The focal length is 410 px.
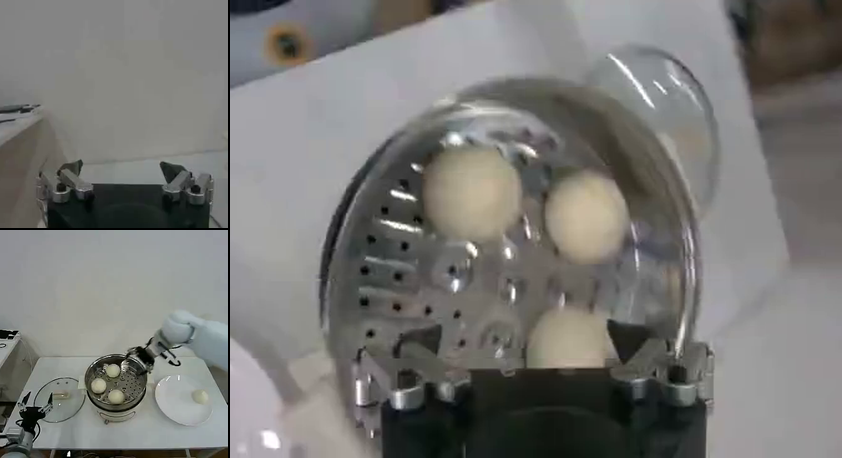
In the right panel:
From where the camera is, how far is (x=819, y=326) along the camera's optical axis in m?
0.640

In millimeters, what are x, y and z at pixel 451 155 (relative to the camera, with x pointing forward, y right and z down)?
(293, -62, -54)

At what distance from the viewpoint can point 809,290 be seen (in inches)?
28.51

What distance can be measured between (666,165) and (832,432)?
15.97 inches

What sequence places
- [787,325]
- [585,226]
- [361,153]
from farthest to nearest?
[787,325]
[361,153]
[585,226]

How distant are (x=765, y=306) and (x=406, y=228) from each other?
66.6 centimetres

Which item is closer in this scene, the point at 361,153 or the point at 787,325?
the point at 361,153

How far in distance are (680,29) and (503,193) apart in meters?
0.521

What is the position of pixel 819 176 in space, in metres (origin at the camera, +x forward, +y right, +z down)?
(1.061, 0.710, -0.132)

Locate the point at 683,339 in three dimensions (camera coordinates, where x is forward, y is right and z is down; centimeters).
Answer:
(35.0, 12.3, 9.3)

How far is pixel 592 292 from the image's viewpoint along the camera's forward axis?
1.257 feet

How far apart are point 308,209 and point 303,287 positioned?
0.265 ft

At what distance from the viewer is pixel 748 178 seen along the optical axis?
72.9 centimetres

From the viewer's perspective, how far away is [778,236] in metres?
0.774

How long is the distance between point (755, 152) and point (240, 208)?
0.771 m

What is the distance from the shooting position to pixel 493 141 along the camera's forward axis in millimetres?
335

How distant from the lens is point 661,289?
37.8 centimetres

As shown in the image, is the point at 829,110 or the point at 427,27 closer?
the point at 427,27

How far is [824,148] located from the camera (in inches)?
47.24

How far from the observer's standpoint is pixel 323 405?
0.234m

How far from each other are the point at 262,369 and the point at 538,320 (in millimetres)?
263

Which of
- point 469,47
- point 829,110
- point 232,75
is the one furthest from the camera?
point 829,110
